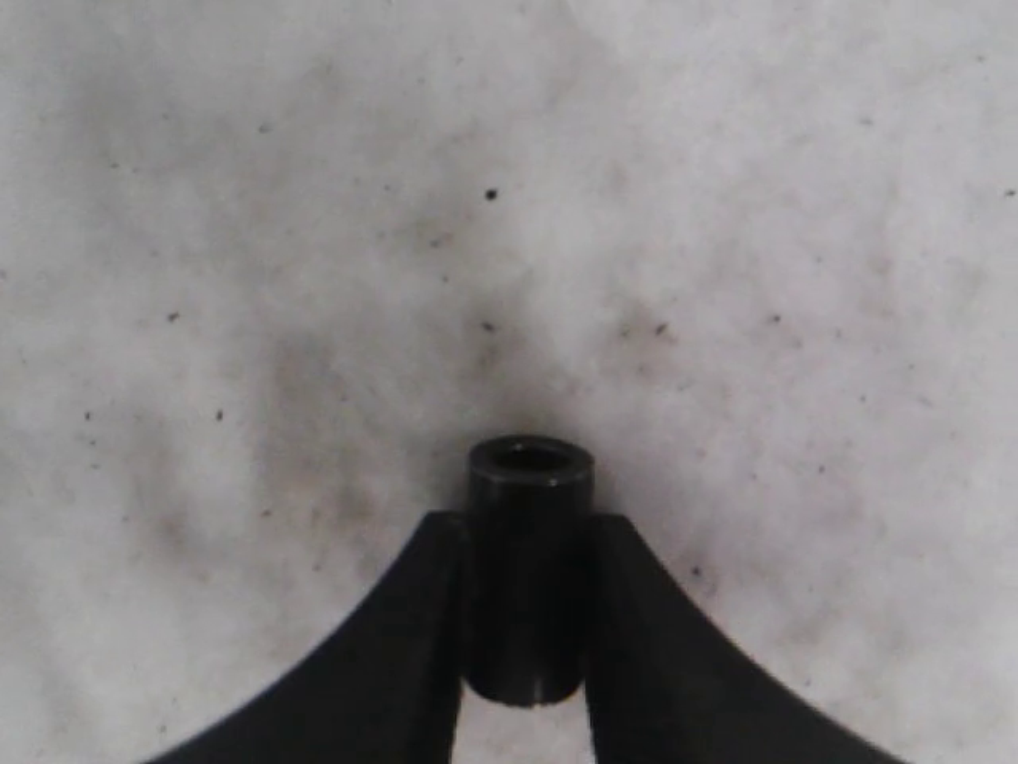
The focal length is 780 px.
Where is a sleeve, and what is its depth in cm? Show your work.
Location: (528, 581)
Edge pixels: (529, 435), (529, 705)
Span in pixels = 705 - 435 = 270 px
Physical span ~ 3.7 cm
Depth = focal length * physical span / span in pixels = 780 * 3.7 / 270 = 10.7 cm
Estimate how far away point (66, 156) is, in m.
0.117
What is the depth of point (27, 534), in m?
0.127
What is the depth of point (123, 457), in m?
0.125
